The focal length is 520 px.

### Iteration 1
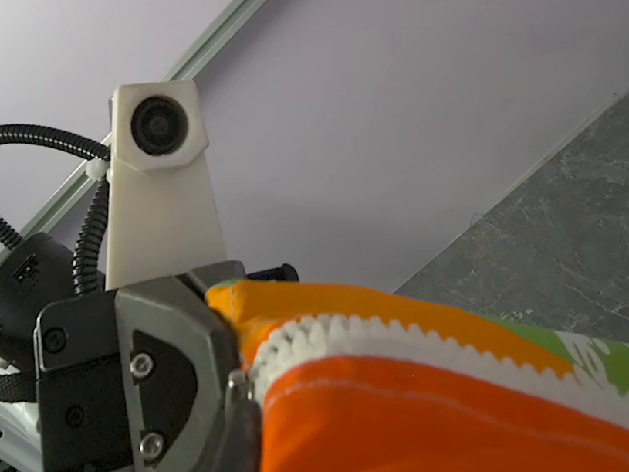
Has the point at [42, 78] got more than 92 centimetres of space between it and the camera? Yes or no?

no

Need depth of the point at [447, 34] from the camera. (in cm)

62.4 centimetres

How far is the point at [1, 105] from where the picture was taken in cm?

62.4 centimetres


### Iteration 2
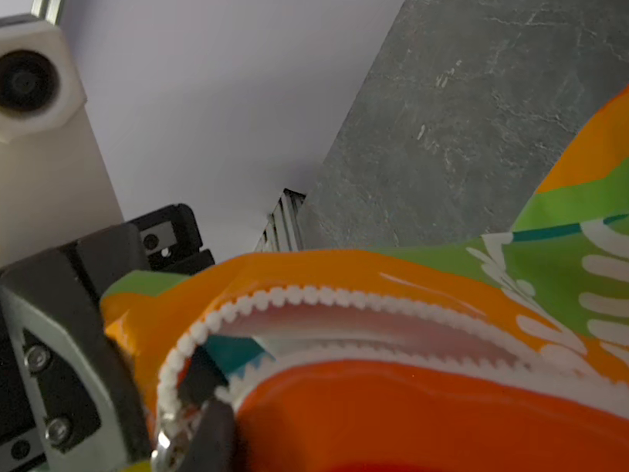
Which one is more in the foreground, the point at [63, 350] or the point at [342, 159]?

the point at [63, 350]

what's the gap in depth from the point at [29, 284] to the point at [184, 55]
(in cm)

46.9 centimetres

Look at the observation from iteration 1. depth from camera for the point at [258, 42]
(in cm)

61.5 centimetres

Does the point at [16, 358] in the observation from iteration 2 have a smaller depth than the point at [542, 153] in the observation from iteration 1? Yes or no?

yes

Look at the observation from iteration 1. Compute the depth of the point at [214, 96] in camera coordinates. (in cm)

64.0 centimetres

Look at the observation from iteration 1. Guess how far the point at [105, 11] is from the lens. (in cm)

58.4 centimetres

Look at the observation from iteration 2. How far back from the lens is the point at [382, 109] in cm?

56.4 centimetres

